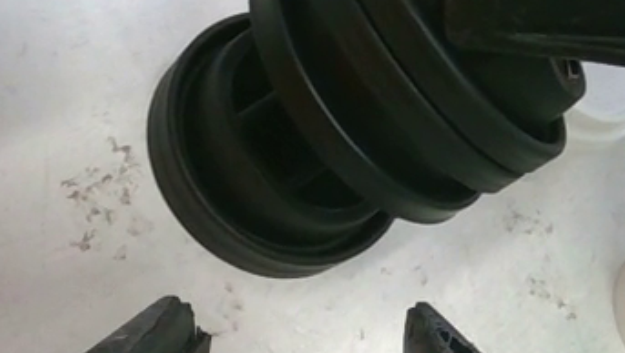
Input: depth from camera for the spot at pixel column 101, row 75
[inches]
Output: 10.0
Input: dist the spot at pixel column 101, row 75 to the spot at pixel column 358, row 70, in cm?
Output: 10.7
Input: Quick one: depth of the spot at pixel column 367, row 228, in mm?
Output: 261
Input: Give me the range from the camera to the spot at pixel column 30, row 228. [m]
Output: 0.225
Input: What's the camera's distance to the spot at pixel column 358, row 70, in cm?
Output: 18.0
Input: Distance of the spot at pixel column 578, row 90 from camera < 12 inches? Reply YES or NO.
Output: YES
